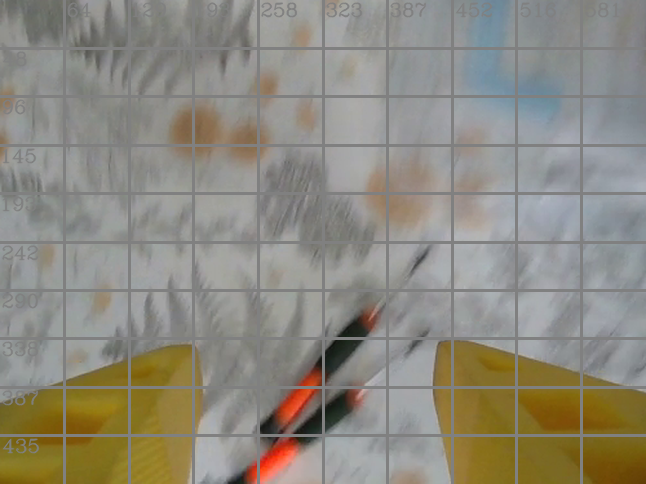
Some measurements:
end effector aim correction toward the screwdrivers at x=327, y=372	Right by 8 millimeters, then down by 149 millimeters
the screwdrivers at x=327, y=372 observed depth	285 millimeters
